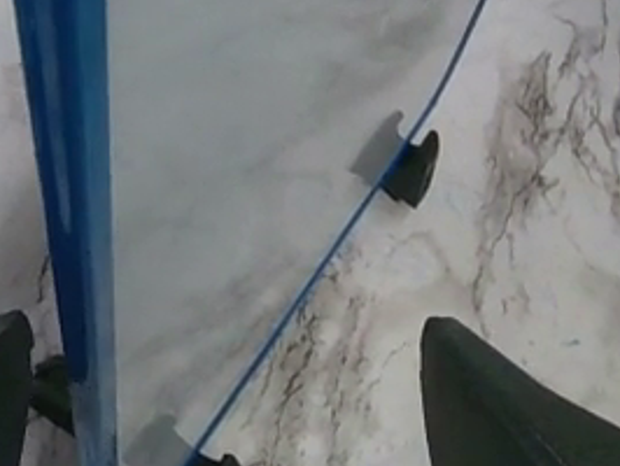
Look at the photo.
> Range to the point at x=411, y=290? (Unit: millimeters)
It's roughly 347 mm from the lens.
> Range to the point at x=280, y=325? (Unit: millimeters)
It's roughly 297 mm from the lens.
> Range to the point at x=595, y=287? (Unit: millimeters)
It's roughly 397 mm from the lens.
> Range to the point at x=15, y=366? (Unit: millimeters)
It's roughly 133 mm from the lens.
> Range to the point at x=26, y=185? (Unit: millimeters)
It's roughly 283 mm from the lens.
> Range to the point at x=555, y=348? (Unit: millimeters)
It's roughly 376 mm from the lens.
